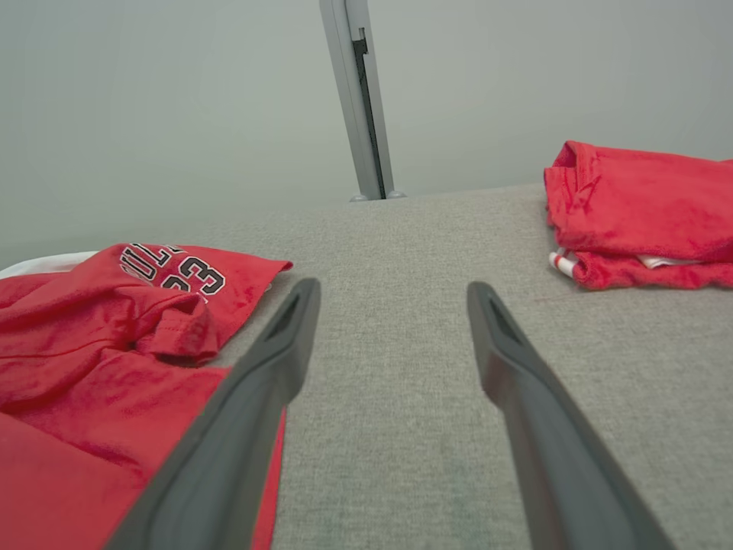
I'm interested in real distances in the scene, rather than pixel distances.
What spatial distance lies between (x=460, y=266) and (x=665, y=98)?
536 millimetres

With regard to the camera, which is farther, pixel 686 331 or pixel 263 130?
pixel 263 130

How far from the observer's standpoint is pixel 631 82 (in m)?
0.514

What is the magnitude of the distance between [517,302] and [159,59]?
2.217 feet

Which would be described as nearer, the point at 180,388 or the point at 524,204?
the point at 180,388

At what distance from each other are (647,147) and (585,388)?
0.593 meters

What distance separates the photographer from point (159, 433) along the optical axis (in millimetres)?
174

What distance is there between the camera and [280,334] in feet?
0.285

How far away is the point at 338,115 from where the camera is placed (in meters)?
0.616

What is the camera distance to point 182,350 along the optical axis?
203mm

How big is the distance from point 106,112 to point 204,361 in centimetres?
67.3

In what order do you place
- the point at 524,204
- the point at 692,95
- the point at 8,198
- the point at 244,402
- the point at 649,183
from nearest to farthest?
the point at 244,402, the point at 649,183, the point at 524,204, the point at 692,95, the point at 8,198

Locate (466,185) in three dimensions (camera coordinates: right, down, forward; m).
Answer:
(0.178, -0.161, 0.655)

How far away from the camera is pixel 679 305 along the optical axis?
0.192 m

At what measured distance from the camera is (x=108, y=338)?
205 mm

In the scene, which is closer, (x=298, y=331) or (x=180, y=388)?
(x=298, y=331)

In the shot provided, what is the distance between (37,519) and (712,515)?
0.832ft

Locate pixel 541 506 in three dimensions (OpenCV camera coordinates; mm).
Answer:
(29, 39, 60)

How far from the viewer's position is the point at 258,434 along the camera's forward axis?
68mm

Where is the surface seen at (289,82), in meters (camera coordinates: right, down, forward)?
(-0.121, -0.304, 0.597)

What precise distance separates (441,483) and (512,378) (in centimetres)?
9.2

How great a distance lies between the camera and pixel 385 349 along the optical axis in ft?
0.672

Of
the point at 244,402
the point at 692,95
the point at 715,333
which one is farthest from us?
the point at 692,95
